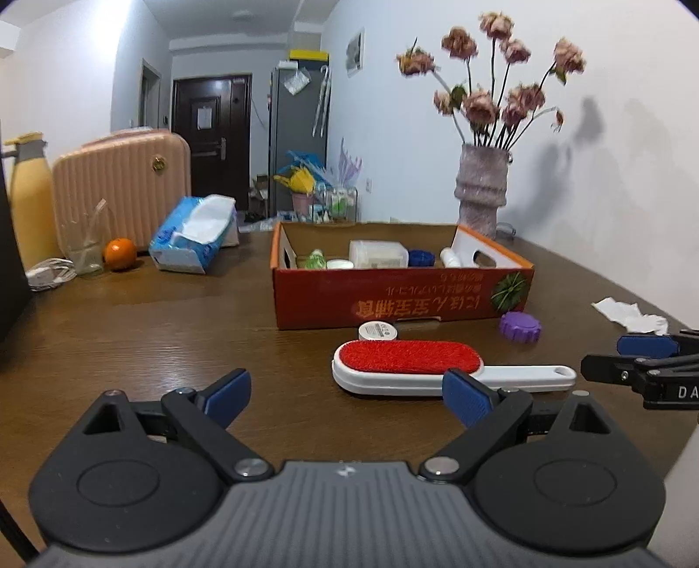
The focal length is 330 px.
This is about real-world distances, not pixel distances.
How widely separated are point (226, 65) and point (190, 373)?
494.4 cm

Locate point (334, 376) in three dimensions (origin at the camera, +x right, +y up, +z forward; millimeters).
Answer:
(-11, -70, 265)

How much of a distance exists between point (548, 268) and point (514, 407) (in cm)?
65.1

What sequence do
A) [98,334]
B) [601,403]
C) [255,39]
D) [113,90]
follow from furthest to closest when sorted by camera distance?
[255,39] > [113,90] > [98,334] > [601,403]

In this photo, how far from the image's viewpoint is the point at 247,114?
13.269ft

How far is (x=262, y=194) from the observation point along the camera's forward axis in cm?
394.5

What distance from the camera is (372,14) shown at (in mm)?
1614

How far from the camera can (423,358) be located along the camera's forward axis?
264 mm

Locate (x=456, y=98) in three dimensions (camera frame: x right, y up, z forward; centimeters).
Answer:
(23.2, 41.5, 58.3)

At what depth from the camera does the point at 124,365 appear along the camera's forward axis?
26.3 cm

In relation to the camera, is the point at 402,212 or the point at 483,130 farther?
the point at 402,212

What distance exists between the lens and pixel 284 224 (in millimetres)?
518

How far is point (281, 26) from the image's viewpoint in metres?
3.077

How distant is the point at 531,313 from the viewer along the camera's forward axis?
412mm

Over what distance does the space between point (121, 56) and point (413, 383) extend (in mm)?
3256

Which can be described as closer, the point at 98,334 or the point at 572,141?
the point at 98,334

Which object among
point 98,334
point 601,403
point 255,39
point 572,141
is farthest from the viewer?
point 255,39

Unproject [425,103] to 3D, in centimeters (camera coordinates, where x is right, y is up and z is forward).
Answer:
(35.8, 86.8, 130.0)

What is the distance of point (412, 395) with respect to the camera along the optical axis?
9.94 inches

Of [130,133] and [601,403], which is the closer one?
[601,403]

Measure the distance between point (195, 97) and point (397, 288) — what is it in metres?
4.881

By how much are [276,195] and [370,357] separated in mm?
3104

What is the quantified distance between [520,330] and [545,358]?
4.6cm
